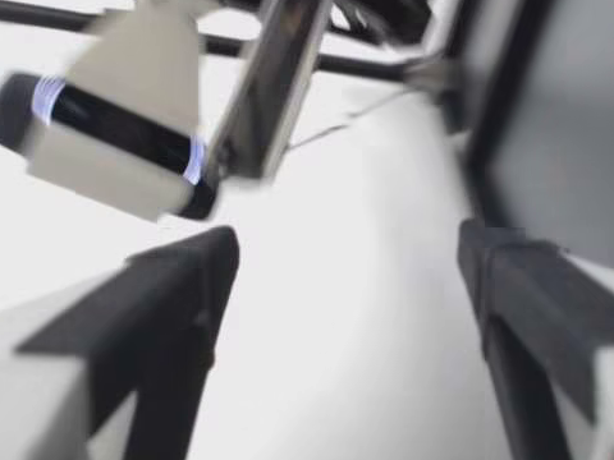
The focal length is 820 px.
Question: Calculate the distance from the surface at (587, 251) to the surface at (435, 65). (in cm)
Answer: Estimated: 35.6 centimetres.

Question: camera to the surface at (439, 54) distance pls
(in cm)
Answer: It's about 82.3 centimetres away.

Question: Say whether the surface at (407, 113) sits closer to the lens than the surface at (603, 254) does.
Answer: No.

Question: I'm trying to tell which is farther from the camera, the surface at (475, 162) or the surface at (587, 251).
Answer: That would be the surface at (475, 162).

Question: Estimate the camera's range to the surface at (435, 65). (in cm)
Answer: About 81.4 centimetres.

